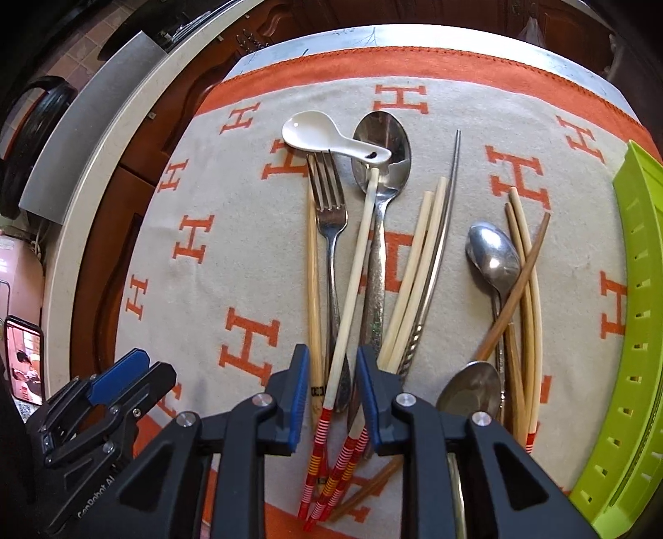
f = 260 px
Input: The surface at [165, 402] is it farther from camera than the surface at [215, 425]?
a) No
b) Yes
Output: b
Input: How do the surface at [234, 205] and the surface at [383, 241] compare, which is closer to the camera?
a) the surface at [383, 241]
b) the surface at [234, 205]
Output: a
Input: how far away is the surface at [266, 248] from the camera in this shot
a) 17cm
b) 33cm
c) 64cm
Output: a
